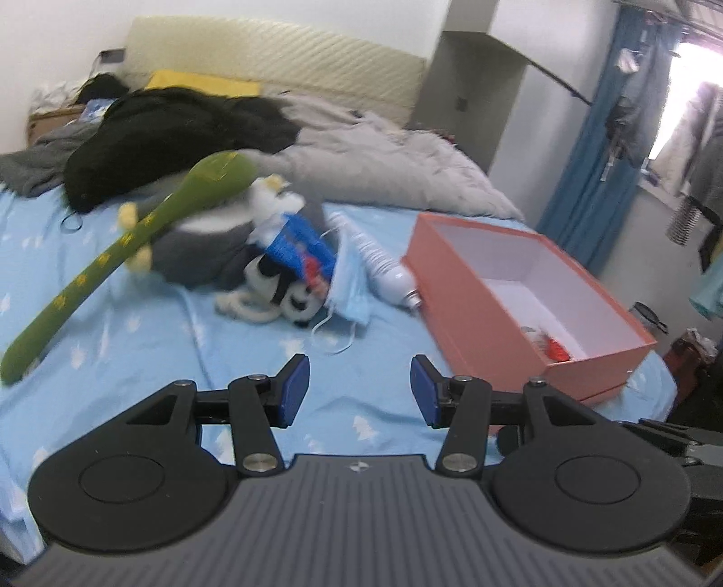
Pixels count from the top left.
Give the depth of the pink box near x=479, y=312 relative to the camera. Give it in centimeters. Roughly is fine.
38 cm.

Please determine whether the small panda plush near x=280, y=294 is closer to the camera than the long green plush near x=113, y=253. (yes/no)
No.

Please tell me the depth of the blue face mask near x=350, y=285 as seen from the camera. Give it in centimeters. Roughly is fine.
44 cm.

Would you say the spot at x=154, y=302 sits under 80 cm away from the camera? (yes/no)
Yes.

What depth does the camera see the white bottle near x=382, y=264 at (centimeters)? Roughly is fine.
51 cm.

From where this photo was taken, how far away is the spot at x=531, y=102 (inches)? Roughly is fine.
67 in.

